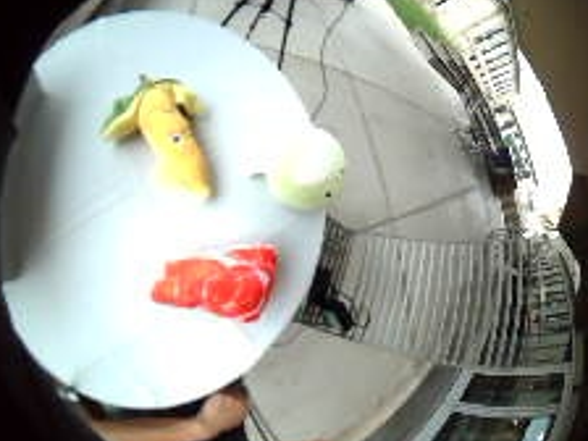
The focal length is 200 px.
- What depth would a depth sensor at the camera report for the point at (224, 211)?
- 297mm
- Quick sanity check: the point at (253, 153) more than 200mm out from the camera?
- yes
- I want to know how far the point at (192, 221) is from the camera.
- 275mm
